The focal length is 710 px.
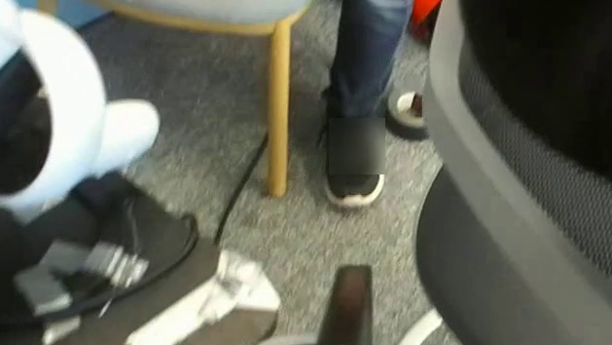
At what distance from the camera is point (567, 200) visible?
0.32 meters

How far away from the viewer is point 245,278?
453 millimetres

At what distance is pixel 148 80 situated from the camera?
1620 millimetres

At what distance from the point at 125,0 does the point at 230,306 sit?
2.580 feet

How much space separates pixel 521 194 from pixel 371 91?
1.06m

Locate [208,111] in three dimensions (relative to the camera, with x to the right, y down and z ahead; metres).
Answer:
(-0.199, -0.128, 1.578)

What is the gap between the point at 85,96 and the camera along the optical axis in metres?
0.37

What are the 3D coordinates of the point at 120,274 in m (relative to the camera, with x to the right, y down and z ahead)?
(-0.109, 0.062, 0.454)

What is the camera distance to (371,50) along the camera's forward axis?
130.3 cm

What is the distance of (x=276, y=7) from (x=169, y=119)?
0.51 meters

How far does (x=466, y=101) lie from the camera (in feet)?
1.20

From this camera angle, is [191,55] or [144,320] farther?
[191,55]

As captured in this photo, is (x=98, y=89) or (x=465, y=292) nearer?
(x=98, y=89)

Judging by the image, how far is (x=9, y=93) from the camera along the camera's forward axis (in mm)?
365

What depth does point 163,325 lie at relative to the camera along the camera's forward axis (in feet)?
1.43

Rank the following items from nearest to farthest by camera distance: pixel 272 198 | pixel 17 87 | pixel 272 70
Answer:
pixel 17 87 → pixel 272 70 → pixel 272 198

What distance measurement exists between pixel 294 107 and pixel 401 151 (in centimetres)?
25.3

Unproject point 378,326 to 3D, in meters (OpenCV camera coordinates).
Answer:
(0.133, 0.281, 1.289)

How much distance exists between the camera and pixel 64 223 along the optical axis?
1.568 ft

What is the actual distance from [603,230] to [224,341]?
23.1 cm

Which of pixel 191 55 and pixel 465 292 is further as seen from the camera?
pixel 191 55

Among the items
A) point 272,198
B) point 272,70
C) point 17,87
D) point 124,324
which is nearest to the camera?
point 17,87

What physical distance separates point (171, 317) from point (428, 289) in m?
0.18
